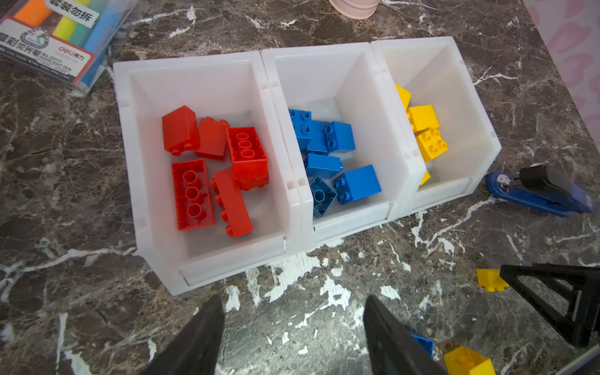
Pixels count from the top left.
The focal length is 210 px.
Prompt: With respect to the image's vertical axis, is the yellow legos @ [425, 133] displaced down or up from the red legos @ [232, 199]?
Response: up

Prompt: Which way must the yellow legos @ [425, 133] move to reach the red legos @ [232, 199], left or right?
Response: left

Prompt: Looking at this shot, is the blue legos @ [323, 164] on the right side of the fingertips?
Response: yep

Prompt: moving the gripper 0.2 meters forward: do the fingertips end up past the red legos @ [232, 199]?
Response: yep

